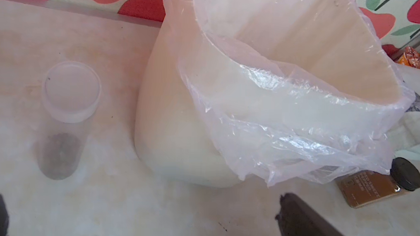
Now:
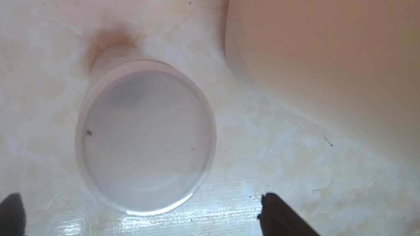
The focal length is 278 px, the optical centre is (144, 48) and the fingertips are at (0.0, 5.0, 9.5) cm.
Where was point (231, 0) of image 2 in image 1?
[136, 112]
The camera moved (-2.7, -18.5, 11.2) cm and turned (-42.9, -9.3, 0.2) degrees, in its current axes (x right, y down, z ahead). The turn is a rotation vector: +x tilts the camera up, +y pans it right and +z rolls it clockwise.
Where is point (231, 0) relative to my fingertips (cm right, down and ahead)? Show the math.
Same point in image 1: (136, 112)
Lens distortion: small, but non-square pixels can throw off triangulation
Estimated depth ≈ 27.1 cm
Right of the camera ≈ 8.5 cm
Down from the camera ≈ -4.3 cm
From the fingertips = (right, down, depth) - fingertips = (8.5, -4.3, 27.1) - (0.0, 5.0, 9.5) = (8.5, -9.3, 17.6) cm
Would closing now pinch that exact spot? no
